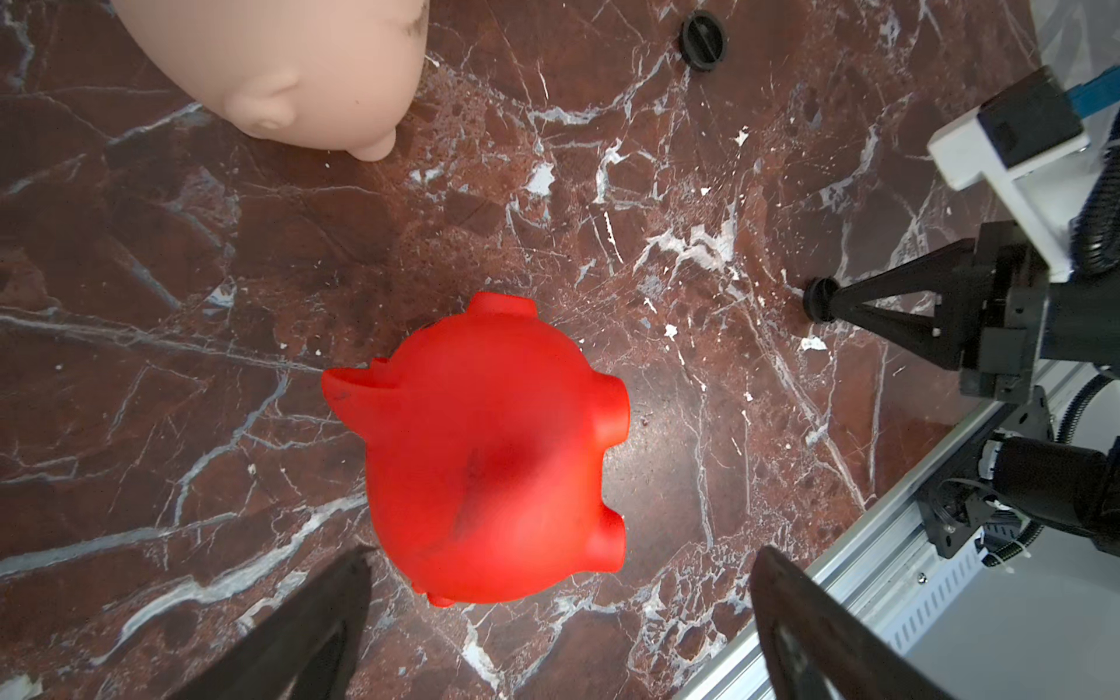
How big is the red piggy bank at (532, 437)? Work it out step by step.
Physical size ≈ 10.1 cm
Opposite edges: (368, 499), (629, 401)
Size in the image = √((629 - 368)² + (499 - 401)²) = 279 px
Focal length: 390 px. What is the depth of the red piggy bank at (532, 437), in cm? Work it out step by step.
Distance from the camera = focal length · physical size / size in the image = 390 · 10.1 / 279 = 14.1 cm
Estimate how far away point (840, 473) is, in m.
0.33
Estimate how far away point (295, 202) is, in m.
0.20
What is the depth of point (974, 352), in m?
0.23
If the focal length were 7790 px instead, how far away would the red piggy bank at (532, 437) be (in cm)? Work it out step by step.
Distance from the camera = focal length · physical size / size in the image = 7790 · 10.1 / 279 = 282.0 cm
